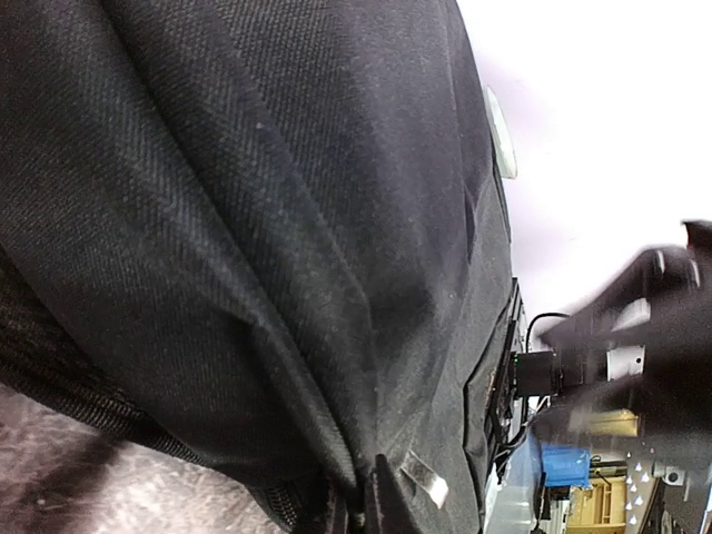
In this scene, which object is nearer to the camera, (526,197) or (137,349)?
(137,349)

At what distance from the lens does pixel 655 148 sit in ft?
1.42

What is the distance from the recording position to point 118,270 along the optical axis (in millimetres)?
64

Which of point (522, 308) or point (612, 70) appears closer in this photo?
point (612, 70)

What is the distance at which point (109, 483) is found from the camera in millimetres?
90

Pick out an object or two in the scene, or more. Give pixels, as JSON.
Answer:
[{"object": "small silver tag", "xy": [426, 477]}]

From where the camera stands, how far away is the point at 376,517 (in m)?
0.06

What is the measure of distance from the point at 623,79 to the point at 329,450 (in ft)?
2.05

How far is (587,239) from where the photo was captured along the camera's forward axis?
56.0cm

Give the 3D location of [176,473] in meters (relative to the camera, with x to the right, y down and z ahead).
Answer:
(-0.059, 0.071, 0.111)

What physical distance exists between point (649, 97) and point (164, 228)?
646mm

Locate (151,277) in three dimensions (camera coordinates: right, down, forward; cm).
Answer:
(-3.7, 0.2, 6.6)

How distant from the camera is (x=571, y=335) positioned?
0.347 feet

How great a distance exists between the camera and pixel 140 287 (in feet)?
0.22

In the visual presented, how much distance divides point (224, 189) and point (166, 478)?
103 mm

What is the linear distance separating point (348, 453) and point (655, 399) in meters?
0.13

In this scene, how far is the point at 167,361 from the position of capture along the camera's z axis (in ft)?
0.24

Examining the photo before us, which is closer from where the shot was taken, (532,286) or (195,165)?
(195,165)
